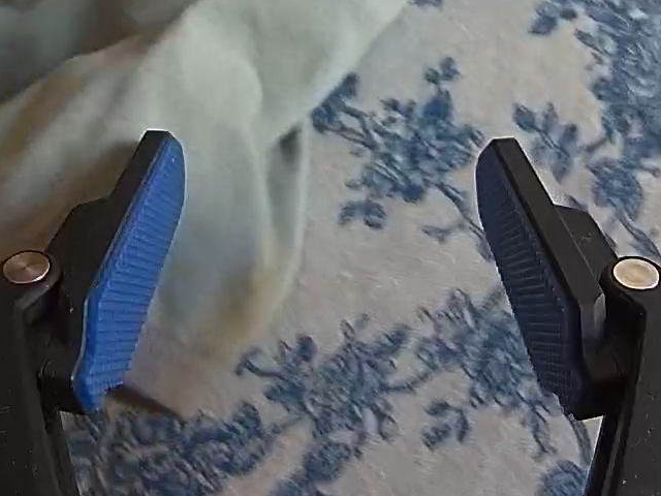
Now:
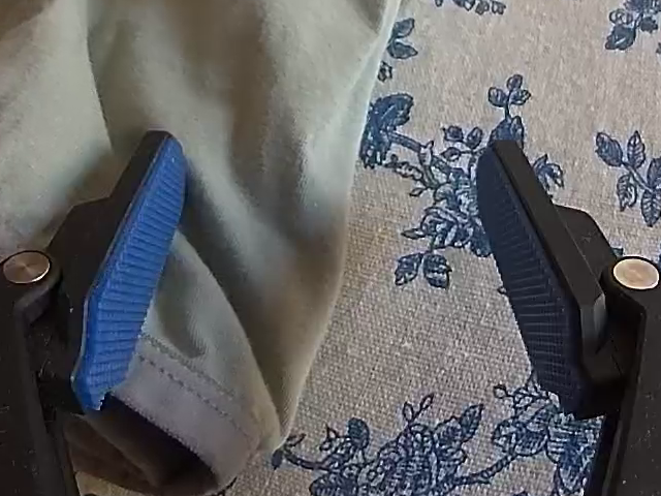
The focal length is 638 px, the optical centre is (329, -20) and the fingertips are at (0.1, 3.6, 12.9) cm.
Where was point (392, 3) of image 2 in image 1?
[353, 5]
